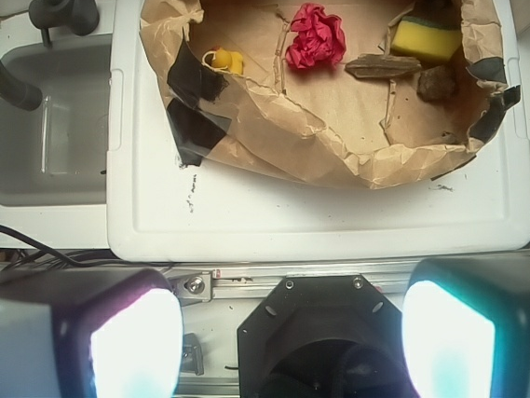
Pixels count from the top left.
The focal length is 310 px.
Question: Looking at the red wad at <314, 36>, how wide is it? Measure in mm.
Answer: 44 millimetres

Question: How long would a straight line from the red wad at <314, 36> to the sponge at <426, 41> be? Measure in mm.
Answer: 100 millimetres

